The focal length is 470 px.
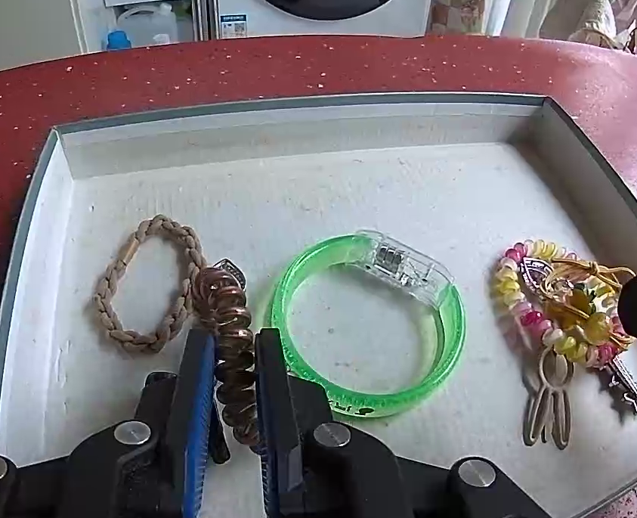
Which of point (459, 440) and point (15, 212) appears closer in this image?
point (459, 440)

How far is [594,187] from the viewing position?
23.3 cm

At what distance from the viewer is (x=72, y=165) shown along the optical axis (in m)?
0.21

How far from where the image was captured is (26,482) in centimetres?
6.4

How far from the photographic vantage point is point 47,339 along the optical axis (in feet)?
0.53

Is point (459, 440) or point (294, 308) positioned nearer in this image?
point (459, 440)

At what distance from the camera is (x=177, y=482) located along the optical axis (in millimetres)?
72

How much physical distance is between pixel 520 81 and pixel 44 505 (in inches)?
15.67

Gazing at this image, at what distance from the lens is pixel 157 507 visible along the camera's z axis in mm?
67

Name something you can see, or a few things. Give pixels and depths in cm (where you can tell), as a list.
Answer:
- green bangle [372, 326]
- shallow white tray [307, 129]: 23.6 cm
- brown coil hair tie [231, 350]

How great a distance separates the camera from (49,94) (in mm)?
274

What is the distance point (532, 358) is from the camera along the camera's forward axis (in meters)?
0.18

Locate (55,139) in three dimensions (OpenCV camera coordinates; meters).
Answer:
(-0.125, -0.057, 0.193)

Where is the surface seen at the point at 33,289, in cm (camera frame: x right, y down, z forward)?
(-11.0, 1.4, 15.8)

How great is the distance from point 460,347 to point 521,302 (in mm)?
43

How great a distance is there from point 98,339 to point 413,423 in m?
0.12

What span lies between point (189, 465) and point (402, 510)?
3.8 cm

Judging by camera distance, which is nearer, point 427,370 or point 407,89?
point 427,370
